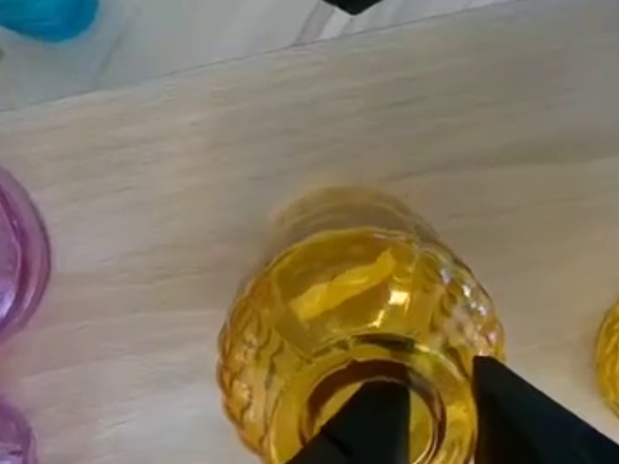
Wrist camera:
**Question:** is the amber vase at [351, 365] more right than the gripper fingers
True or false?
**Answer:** False.

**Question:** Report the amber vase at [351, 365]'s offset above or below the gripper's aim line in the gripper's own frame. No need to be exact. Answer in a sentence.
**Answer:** Relative to where the jaws point in the wrist view, the amber vase at [351, 365] is 1 centimeter up.

